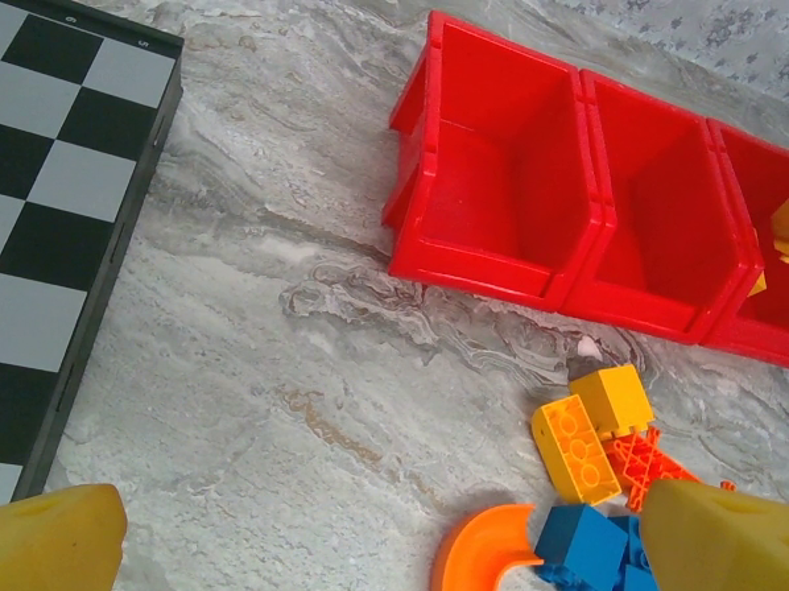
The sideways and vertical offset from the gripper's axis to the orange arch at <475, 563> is 5.2 cm right and 16.7 cm down.
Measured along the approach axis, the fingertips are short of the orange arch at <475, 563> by 12.4 cm.
